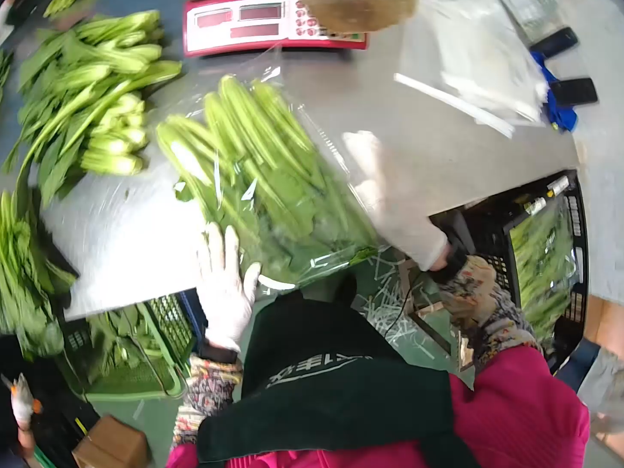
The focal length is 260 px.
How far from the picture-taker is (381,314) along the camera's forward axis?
4.116 feet

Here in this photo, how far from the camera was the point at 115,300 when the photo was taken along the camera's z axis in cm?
36.3

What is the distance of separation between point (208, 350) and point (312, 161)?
1.010 feet

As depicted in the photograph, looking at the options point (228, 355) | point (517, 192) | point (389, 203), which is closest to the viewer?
point (389, 203)

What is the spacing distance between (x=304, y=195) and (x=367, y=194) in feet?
0.31

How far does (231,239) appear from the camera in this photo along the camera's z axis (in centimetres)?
36.2

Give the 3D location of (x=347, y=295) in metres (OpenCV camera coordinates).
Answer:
(0.167, 0.291, 1.214)

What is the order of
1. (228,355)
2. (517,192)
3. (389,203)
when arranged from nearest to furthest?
(389,203)
(228,355)
(517,192)

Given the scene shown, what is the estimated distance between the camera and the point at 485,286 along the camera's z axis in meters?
0.28

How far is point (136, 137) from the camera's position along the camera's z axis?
33.6 cm

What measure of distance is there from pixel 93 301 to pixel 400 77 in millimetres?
696

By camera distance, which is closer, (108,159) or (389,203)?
(389,203)

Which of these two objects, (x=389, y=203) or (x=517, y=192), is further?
(x=517, y=192)

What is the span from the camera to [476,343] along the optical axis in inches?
10.92

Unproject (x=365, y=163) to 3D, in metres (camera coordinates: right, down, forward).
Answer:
(0.057, -0.075, 0.268)

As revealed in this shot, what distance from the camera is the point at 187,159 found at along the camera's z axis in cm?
33.3

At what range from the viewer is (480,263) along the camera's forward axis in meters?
0.29

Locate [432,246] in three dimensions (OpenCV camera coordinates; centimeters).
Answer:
(14.4, 1.5, 29.2)

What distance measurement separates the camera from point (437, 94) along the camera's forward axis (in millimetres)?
386

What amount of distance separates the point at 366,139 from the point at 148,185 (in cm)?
33.9

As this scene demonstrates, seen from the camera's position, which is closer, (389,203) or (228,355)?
(389,203)

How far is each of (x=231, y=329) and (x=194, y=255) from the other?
0.12 metres

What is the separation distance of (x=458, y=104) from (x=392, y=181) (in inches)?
11.34
